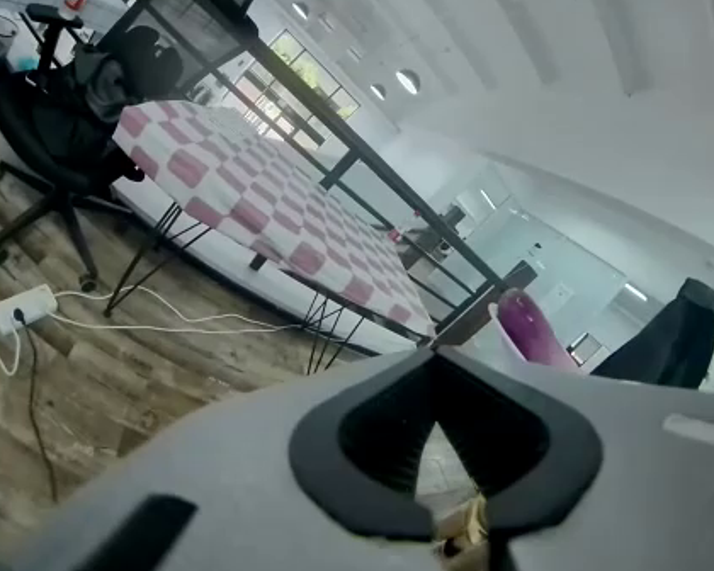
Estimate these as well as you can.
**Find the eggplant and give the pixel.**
526,327

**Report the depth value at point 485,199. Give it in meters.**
4.45

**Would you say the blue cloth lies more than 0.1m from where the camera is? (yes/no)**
not in frame

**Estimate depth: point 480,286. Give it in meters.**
2.02

